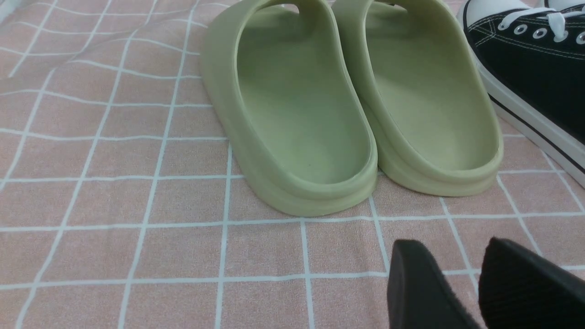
**Does the point at 364,149 or the point at 60,88 sit farther from the camera?
(A) the point at 60,88 (B) the point at 364,149**
(A) the point at 60,88

**What depth does the camera see the point at 254,283 at?
(A) 233 millimetres (B) 116 millimetres**
(A) 233 millimetres

**From where this photo was taken, how far away is the point at 430,38?
(A) 345 millimetres (B) 592 millimetres (C) 201 millimetres (D) 1016 millimetres**
(A) 345 millimetres

**Depth reading at the point at 355,194?
(A) 265 millimetres (B) 130 millimetres (C) 539 millimetres**
(A) 265 millimetres

**What's the distance from my viewpoint to the point at 23,305?
(A) 363 millimetres (B) 216 millimetres**
(B) 216 millimetres

**Please report the distance between the lens and the point at 279,236.
(A) 371 millimetres (B) 256 millimetres**
(B) 256 millimetres

